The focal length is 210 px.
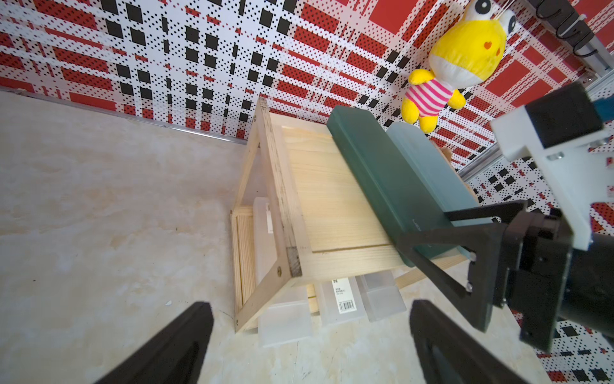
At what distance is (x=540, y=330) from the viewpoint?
0.411ft

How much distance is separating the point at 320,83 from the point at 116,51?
0.37 meters

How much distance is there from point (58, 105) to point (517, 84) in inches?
38.89

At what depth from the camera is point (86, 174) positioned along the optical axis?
0.33 meters

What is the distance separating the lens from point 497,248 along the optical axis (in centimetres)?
13.6

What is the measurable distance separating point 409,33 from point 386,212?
15.08 inches

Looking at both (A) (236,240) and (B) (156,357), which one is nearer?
(B) (156,357)

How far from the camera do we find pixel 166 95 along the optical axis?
44.2 cm

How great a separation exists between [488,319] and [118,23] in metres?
0.57

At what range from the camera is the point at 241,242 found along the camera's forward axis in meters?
0.35

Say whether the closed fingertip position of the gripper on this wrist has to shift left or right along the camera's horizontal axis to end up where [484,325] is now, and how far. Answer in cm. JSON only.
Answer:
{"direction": "right", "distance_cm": 11.4}

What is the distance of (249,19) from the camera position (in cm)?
36.3

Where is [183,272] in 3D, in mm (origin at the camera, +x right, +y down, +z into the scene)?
(-185, 113, 314)

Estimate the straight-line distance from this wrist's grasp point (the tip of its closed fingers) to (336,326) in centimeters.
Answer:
32.1

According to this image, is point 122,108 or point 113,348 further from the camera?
point 122,108

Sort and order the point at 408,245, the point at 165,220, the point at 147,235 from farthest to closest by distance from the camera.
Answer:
the point at 165,220 > the point at 147,235 > the point at 408,245

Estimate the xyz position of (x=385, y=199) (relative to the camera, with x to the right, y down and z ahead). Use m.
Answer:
(0.077, 0.009, 0.222)

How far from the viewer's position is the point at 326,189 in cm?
22.3

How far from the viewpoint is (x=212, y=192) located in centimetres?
40.6

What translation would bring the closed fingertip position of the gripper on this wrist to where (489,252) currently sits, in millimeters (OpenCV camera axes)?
(114, -13, 41)

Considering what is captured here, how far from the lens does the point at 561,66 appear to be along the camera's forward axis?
1.697ft

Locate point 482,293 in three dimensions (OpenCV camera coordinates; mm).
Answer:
(112, 63, 140)

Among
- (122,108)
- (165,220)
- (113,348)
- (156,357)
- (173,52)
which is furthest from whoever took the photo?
(122,108)

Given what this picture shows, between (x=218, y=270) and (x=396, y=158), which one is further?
(x=218, y=270)

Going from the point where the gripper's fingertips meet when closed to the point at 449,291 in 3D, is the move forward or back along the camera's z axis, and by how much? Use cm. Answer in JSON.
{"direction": "forward", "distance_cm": 6.7}

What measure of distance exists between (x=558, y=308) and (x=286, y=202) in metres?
0.18
